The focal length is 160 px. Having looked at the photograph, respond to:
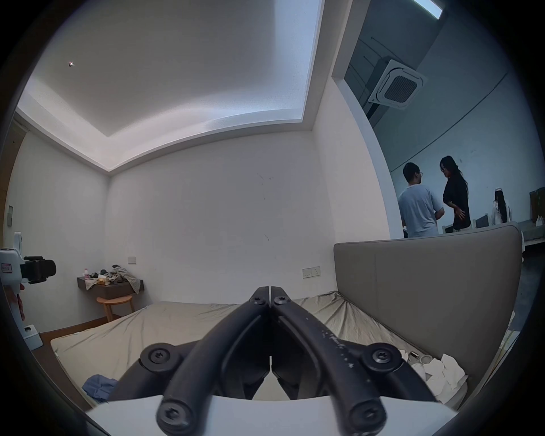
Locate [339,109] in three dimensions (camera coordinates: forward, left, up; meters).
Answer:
(1.004, -0.521, 0.847)

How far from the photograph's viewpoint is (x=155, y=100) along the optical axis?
1340 mm

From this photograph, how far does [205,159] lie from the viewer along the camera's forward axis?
174.3 centimetres

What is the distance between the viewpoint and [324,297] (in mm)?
1362

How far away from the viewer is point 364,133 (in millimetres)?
822

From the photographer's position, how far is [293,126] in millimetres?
1693

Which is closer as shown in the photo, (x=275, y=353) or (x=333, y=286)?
(x=275, y=353)

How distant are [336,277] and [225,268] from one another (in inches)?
43.01

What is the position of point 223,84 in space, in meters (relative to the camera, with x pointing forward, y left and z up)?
(1.413, 0.580, 1.583)

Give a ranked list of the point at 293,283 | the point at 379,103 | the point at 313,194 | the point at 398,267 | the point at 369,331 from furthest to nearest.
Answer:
1. the point at 379,103
2. the point at 313,194
3. the point at 293,283
4. the point at 369,331
5. the point at 398,267

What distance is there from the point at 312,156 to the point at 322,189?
408mm

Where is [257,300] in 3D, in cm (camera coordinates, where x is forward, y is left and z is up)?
(8.7, 0.9, -4.8)

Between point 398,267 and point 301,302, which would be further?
point 301,302

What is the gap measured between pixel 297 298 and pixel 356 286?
0.635 m

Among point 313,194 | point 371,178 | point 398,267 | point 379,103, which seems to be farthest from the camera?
point 379,103

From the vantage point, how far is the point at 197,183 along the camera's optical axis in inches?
66.40

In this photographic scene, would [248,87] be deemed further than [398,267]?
Yes

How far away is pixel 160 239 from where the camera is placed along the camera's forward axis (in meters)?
1.580

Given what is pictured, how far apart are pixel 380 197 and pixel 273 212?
1022 millimetres

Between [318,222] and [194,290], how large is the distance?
147.9 cm

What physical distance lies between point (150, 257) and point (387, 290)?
2.240m

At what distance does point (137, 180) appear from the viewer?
1.734 metres

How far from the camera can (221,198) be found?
164.5 centimetres
